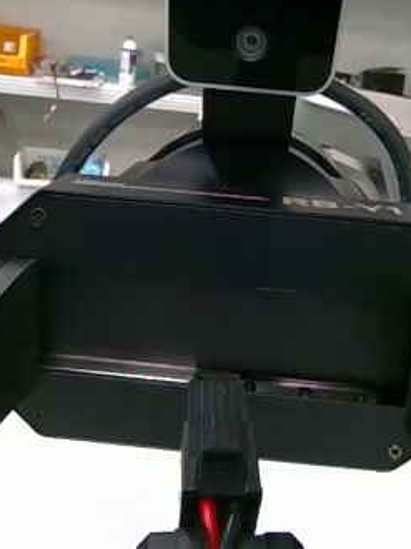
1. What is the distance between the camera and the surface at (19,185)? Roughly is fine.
~2.6 m
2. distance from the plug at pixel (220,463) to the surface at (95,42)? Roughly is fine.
~2.9 m
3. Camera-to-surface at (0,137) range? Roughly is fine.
~2.8 m
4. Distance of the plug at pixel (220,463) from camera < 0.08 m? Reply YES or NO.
NO
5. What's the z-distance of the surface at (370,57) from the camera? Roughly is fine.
~3.1 m
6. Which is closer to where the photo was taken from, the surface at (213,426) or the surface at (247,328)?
The surface at (213,426)
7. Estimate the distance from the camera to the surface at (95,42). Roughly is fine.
~2.8 m
